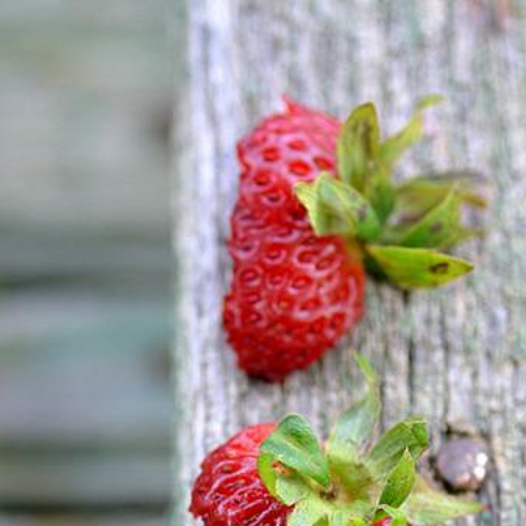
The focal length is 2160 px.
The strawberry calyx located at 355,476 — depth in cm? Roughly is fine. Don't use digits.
Twenty-six centimetres.
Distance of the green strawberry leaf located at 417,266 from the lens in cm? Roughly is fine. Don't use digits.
Twenty-eight centimetres.
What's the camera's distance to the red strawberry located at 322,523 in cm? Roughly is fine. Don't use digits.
Twenty-five centimetres.
